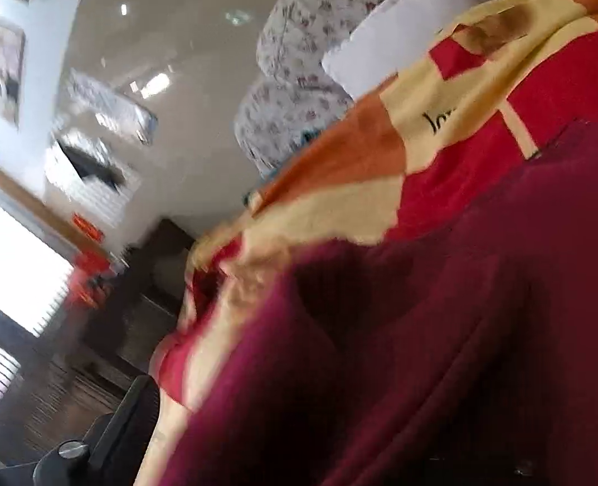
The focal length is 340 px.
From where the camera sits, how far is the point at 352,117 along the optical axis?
0.39 metres

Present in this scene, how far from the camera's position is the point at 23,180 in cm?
194.9

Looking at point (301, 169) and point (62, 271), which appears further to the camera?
point (62, 271)

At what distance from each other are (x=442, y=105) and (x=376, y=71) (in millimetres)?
341

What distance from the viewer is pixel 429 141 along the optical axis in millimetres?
311

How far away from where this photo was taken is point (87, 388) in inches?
74.17

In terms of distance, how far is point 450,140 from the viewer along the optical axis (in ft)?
0.90

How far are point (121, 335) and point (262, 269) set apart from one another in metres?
1.40

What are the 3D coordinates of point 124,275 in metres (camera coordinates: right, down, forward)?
(-0.871, 0.144, 1.551)

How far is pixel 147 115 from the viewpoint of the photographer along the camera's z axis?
4.425 feet

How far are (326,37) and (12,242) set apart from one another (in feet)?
8.19

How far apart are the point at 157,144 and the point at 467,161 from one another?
1496 mm

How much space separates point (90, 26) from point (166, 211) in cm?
108.6

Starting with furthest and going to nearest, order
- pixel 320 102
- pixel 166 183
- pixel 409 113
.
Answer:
pixel 166 183 → pixel 320 102 → pixel 409 113

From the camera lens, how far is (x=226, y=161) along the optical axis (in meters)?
1.42

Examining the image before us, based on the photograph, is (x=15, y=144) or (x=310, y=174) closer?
(x=310, y=174)

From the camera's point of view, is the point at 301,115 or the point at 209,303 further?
the point at 301,115

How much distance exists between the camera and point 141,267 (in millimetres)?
1634

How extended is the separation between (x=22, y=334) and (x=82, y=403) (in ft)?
2.15

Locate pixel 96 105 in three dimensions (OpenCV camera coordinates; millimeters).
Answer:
(-938, -709, 1359)

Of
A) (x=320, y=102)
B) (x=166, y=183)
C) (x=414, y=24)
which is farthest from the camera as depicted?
(x=166, y=183)

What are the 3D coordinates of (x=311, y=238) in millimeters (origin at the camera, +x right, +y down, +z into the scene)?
(12, -5, 330)

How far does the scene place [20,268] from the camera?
6.105ft
